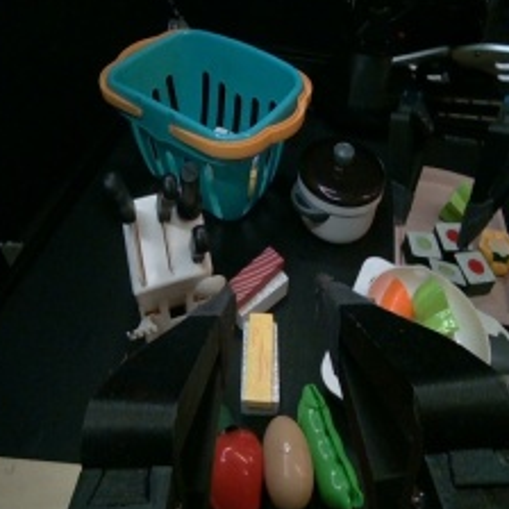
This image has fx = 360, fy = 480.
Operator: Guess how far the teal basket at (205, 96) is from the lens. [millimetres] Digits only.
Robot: 624
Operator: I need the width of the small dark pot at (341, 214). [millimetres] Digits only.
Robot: 109
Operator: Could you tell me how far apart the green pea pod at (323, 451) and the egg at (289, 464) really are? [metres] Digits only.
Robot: 0.034
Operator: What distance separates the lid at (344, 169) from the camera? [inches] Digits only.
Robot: 18.9
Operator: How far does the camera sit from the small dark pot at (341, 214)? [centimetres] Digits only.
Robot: 46.9
